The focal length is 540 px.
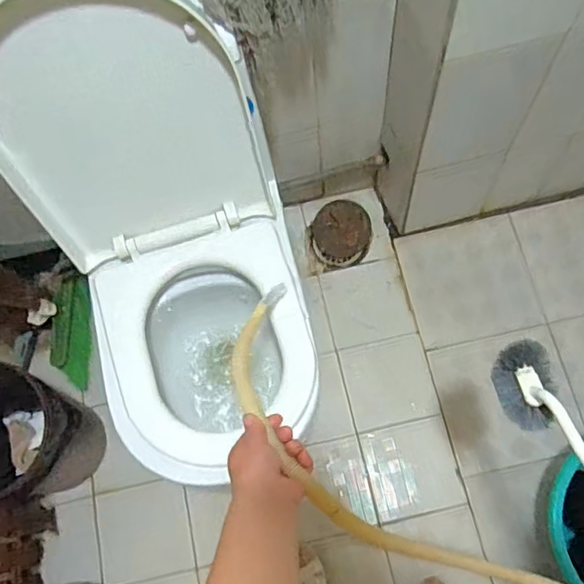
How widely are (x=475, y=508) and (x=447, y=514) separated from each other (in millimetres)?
63

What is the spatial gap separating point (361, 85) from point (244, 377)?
0.740m

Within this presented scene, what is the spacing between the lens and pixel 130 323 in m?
0.906

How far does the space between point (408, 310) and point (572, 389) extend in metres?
0.433

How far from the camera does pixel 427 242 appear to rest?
136.7 centimetres

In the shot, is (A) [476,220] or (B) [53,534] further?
(A) [476,220]

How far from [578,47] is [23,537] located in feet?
4.625

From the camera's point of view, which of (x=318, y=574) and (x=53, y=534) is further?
(x=53, y=534)

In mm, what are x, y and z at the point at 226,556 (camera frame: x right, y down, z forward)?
(-48, 193, 379)

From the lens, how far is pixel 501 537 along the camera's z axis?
1104 mm

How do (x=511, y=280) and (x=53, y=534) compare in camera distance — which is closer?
(x=53, y=534)

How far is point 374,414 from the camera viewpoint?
4.046 feet

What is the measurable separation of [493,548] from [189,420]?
70.7cm

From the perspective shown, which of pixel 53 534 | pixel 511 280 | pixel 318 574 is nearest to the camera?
pixel 318 574

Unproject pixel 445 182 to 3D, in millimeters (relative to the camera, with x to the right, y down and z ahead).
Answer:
(359, -253, 1263)

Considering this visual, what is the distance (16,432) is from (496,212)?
4.069 feet

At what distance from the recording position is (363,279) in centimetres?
138.3

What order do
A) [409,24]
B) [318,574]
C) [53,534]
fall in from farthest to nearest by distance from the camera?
[53,534]
[318,574]
[409,24]

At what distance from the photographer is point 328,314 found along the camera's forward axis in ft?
4.383

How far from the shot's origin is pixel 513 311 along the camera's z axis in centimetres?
131.8

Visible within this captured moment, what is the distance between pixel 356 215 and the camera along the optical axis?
56.42 inches

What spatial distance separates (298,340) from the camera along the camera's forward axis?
2.937 ft

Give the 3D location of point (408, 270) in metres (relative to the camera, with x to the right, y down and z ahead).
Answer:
(0.294, -0.051, 1.348)
